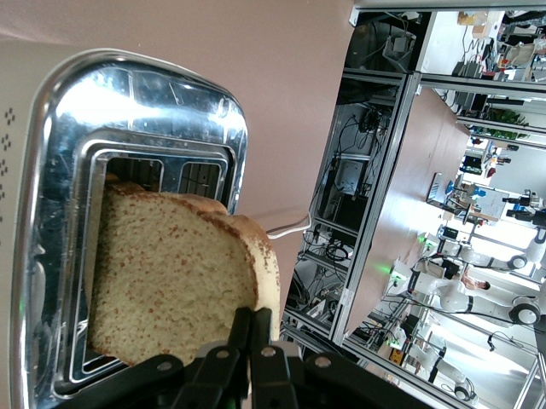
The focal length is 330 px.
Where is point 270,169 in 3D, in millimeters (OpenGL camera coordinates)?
(-8, 66, -608)

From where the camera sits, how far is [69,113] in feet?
0.491

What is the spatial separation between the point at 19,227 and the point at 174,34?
300 mm

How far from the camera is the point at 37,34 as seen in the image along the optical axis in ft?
0.898

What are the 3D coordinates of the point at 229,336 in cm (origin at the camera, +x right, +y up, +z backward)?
(-1.8, -5.2, -13.1)

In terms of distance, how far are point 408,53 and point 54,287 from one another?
145.9 centimetres

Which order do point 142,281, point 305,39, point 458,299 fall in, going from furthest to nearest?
point 458,299, point 305,39, point 142,281

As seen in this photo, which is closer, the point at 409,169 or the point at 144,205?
the point at 144,205

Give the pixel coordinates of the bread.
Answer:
(170, 281)

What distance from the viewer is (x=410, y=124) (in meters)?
1.313

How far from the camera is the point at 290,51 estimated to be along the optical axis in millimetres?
546

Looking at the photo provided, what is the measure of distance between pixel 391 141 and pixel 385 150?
0.138ft

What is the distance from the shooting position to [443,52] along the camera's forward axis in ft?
4.533

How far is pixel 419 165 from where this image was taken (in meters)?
1.684

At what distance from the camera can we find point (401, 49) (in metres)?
1.418

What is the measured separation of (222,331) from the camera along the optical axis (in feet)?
0.528

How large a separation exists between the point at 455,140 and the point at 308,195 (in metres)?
2.115
